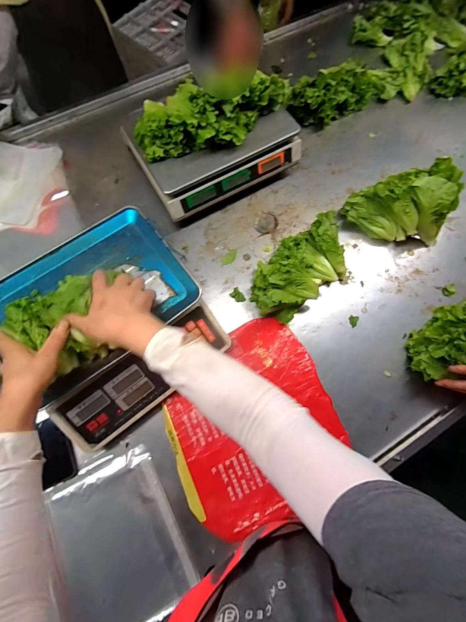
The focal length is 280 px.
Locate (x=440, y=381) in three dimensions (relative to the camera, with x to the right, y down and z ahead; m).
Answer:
(0.385, 0.131, 0.511)

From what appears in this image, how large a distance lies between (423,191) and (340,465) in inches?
22.79

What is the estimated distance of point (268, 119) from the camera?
1.972 ft

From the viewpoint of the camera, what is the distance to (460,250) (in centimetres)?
64.0

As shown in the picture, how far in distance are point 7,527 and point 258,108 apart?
0.770m

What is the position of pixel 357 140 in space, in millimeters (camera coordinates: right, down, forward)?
(332, -453, 734)

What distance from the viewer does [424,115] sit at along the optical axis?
2.511 feet

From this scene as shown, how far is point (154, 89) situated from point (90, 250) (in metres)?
0.560

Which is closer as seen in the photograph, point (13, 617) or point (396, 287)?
point (13, 617)

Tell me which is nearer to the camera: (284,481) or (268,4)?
(284,481)

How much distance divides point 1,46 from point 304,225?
0.799 metres

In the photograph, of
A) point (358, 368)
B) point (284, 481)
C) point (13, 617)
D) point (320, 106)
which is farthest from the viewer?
point (320, 106)

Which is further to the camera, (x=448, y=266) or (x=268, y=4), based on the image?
(x=268, y=4)

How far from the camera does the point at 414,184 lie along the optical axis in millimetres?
564

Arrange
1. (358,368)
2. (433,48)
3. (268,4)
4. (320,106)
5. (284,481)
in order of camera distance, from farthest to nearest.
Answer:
(268,4)
(433,48)
(320,106)
(358,368)
(284,481)

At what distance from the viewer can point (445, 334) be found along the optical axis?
51.9 cm

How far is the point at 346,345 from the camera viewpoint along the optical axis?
578 millimetres

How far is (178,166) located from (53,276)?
327 mm

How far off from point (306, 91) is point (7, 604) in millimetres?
998

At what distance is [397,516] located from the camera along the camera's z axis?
17.0cm

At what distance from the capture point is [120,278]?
44.4cm

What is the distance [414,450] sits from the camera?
497 mm

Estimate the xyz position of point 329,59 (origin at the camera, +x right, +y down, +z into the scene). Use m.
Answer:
(0.284, -0.740, 0.815)
